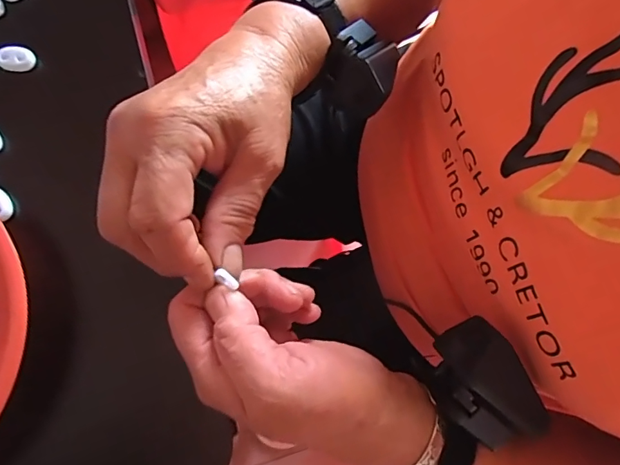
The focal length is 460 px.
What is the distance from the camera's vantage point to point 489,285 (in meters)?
0.23

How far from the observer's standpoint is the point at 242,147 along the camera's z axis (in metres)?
0.21

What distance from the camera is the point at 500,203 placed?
21.0cm

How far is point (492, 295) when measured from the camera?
0.755 ft

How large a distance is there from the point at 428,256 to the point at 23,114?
0.29m

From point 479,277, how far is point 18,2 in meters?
0.35

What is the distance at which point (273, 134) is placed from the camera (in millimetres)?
217

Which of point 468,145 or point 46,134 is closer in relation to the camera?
point 468,145

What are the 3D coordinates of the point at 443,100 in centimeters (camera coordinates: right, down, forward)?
(6.9, -6.8, 23.3)

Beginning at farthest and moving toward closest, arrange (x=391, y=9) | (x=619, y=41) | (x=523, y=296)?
(x=391, y=9) > (x=523, y=296) > (x=619, y=41)

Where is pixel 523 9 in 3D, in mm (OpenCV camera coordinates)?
(89, -94, 186)

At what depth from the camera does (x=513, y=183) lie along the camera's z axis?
0.643ft

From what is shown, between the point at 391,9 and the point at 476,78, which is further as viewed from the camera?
the point at 391,9

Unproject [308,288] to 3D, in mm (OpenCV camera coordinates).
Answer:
(-1, 31, 252)

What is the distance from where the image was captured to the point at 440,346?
219 millimetres

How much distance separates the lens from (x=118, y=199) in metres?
0.20

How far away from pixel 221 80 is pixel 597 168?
160 mm

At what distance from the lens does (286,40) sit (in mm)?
242

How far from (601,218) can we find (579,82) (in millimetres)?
54

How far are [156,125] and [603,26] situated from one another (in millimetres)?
175

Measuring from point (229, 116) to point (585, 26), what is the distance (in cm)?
14.7

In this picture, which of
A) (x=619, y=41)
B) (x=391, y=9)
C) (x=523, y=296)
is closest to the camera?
(x=619, y=41)

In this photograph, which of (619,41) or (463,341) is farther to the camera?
(463,341)
